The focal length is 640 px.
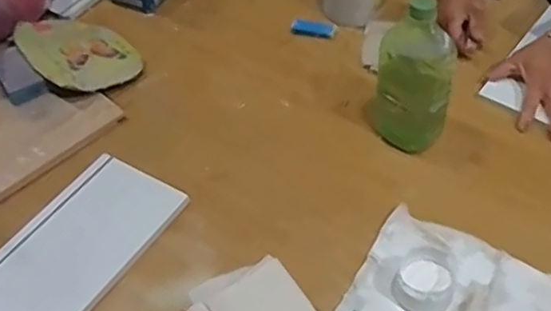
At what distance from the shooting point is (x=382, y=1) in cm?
103.5

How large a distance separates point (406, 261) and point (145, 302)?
297mm

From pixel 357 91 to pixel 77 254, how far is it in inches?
18.00

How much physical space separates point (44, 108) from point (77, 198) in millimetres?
185

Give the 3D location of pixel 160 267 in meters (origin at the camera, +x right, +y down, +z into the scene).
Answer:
(-0.135, 0.132, 0.756)

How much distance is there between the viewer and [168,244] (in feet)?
2.544

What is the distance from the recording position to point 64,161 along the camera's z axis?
34.47 inches

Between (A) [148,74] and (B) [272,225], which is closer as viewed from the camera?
(B) [272,225]

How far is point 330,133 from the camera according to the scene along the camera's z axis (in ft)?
2.933

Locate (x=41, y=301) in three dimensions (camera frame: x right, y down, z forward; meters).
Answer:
(-0.273, 0.170, 0.751)

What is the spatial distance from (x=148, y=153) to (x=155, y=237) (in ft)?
0.457

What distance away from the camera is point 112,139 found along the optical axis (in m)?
0.898

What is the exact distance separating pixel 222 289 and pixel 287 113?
29.8 cm

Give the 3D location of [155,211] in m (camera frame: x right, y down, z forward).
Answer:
(-0.150, 0.070, 0.800)

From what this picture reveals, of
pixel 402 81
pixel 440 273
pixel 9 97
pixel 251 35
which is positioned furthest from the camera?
pixel 251 35

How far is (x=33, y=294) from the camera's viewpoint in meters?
0.750

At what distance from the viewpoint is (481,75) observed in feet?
3.079

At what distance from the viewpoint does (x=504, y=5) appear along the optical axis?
1055 mm

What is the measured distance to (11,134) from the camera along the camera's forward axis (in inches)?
35.34

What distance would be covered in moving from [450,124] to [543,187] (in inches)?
5.95

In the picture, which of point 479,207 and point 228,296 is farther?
point 479,207

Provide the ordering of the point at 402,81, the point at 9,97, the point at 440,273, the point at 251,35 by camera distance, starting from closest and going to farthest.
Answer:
1. the point at 440,273
2. the point at 402,81
3. the point at 9,97
4. the point at 251,35

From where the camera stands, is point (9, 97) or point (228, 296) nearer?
point (228, 296)
